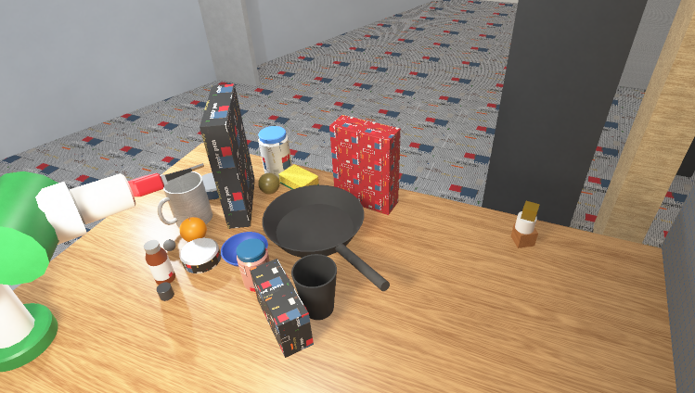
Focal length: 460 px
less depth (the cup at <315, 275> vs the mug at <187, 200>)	cup
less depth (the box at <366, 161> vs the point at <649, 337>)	point at <649, 337>
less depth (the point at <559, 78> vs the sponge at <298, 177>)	sponge at <298, 177>
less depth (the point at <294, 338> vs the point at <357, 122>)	point at <294, 338>
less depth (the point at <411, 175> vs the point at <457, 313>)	point at <457, 313>
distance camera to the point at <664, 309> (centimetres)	88.4
